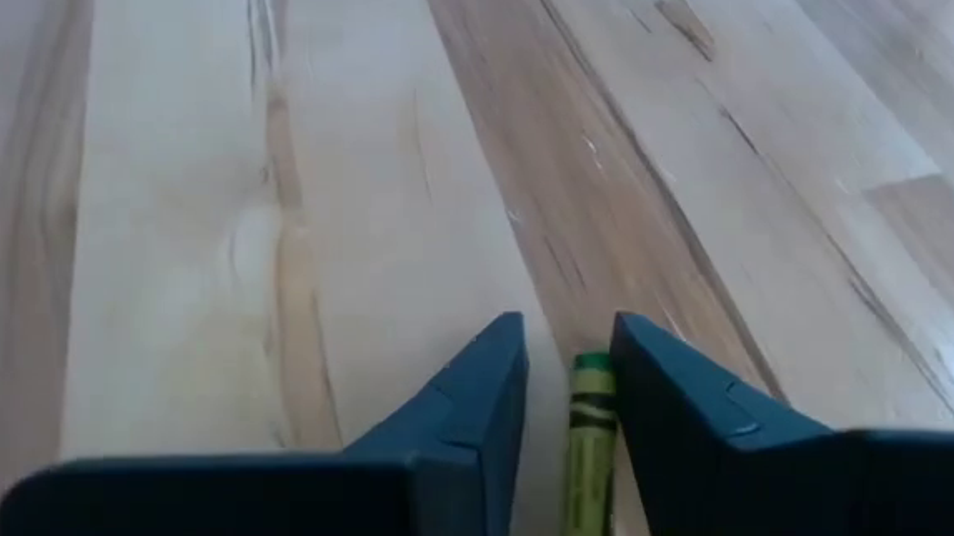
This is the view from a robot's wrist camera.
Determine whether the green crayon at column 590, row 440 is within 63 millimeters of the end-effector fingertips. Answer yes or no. Yes
